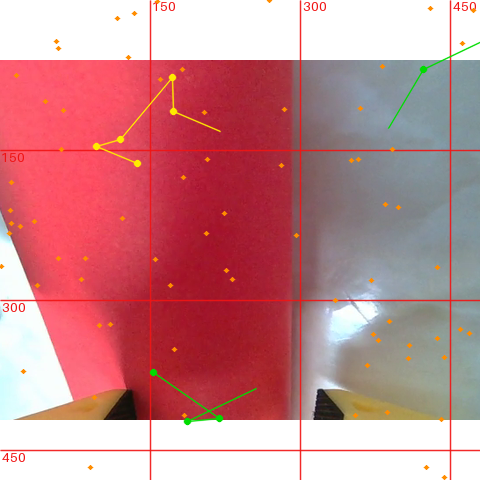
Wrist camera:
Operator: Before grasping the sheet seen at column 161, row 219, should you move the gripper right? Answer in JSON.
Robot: {"estimate": false}
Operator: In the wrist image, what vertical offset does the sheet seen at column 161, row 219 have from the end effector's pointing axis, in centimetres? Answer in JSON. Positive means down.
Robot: {"down_cm": -5.1}
